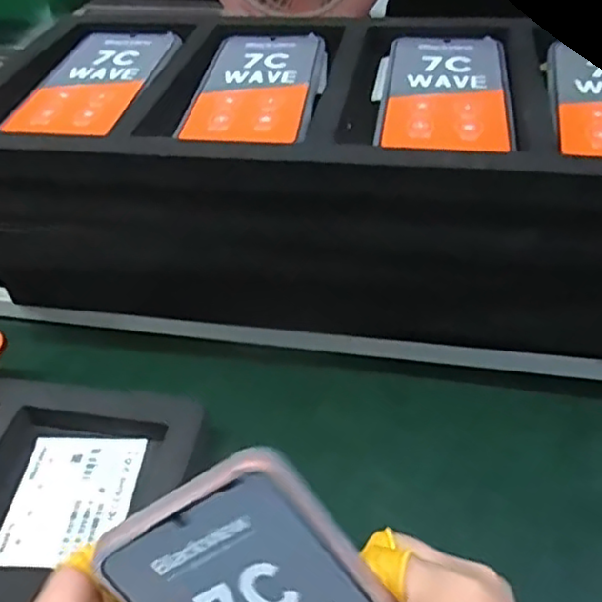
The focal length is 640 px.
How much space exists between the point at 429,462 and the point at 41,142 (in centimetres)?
29.7

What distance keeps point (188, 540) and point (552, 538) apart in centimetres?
22.4

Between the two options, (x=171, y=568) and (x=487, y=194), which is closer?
(x=171, y=568)

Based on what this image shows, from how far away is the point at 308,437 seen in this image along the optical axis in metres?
0.409

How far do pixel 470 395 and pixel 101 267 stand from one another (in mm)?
257

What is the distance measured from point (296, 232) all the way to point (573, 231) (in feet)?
0.488

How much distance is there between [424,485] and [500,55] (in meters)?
0.291

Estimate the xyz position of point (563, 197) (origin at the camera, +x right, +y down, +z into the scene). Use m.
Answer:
(0.131, -0.052, 0.318)

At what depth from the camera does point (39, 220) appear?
39.7cm

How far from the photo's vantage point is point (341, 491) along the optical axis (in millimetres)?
396

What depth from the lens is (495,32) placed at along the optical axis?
454mm

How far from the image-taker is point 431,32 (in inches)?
18.27

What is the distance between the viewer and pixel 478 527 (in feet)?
1.194

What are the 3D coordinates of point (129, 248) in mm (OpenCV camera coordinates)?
(-109, -33, 402)

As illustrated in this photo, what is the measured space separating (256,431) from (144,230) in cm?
14.8

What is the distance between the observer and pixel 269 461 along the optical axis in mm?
212

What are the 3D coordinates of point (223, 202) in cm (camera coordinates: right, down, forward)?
(-4.4, -5.5, 35.7)

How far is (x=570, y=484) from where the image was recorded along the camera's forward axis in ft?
1.200

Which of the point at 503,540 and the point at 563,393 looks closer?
the point at 503,540

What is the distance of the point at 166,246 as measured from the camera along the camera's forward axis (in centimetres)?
39.4

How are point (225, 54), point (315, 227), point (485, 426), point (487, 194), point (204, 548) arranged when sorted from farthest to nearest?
1. point (225, 54)
2. point (485, 426)
3. point (315, 227)
4. point (487, 194)
5. point (204, 548)

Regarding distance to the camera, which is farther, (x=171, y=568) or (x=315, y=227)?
(x=315, y=227)

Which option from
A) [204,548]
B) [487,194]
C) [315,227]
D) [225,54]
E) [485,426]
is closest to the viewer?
[204,548]
